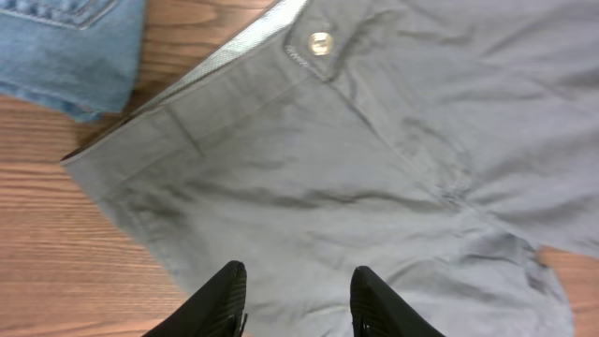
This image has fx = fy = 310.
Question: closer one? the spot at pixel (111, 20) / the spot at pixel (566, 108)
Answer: the spot at pixel (111, 20)

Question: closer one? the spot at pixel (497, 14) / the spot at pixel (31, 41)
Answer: the spot at pixel (31, 41)

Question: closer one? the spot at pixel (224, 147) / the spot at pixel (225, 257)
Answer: the spot at pixel (224, 147)

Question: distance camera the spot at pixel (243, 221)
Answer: 10.7 inches

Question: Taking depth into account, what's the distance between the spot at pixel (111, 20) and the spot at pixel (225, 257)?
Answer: 8.1 inches

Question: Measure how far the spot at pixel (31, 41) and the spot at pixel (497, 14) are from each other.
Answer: 12.4 inches

